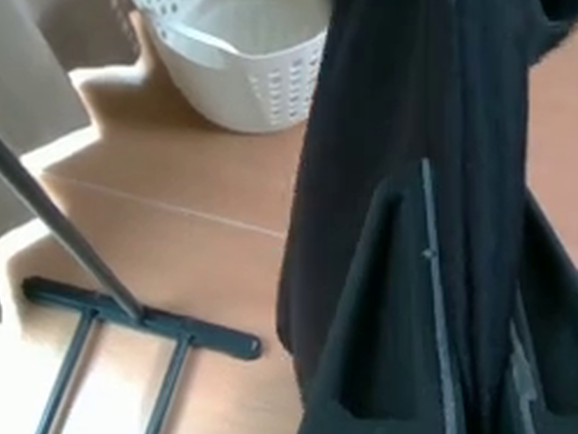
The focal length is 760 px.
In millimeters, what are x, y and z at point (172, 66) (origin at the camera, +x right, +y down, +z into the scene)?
(-183, -245, 1264)

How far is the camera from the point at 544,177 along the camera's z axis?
137.3 centimetres

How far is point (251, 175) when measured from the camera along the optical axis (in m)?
1.398

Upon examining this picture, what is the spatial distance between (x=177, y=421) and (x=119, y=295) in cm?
24.7

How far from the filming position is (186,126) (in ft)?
4.739

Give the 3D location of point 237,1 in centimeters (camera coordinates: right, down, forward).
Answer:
(-9.4, -42.1, 150.0)

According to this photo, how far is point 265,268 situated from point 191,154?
264 mm

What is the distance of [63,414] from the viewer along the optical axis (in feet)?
4.127

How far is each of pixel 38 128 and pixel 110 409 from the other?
467 millimetres

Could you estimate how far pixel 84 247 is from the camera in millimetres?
944

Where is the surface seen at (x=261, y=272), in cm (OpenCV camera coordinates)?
(-4.4, 9.7, 132.3)

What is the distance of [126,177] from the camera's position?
141.2cm

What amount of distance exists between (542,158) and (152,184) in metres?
0.725

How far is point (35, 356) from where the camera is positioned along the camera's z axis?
4.250 feet

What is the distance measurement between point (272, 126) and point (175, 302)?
0.355 metres

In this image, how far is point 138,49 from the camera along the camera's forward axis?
4.795 feet

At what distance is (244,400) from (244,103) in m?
0.491

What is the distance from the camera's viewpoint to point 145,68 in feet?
4.892
